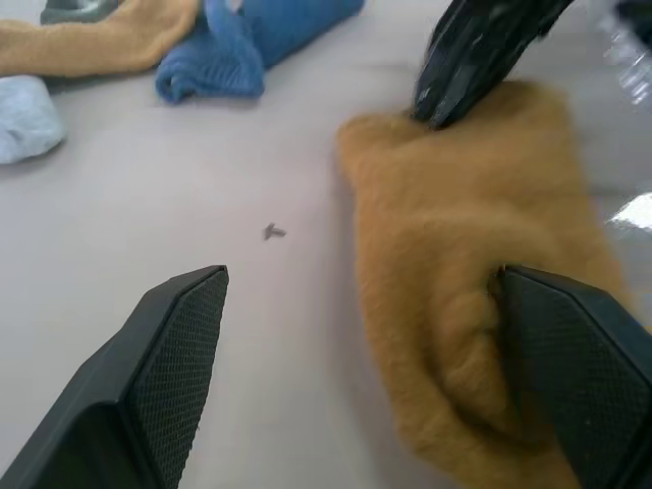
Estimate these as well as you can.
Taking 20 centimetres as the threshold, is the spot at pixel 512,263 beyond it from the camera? No
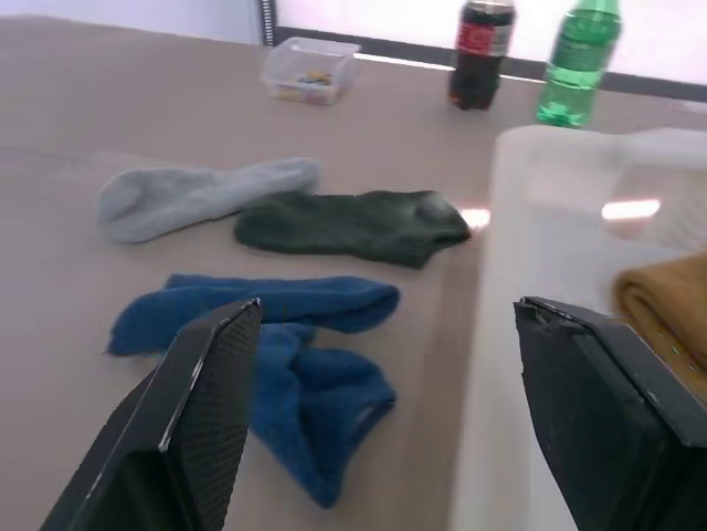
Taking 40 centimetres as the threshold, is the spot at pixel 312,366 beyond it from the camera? No
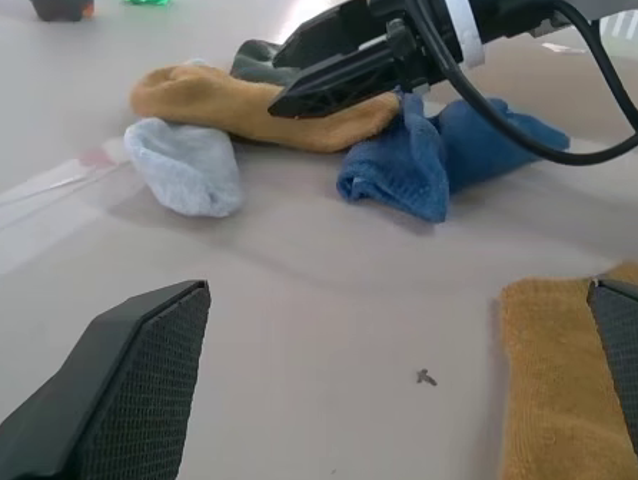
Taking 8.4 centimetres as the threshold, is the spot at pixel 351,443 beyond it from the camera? Yes
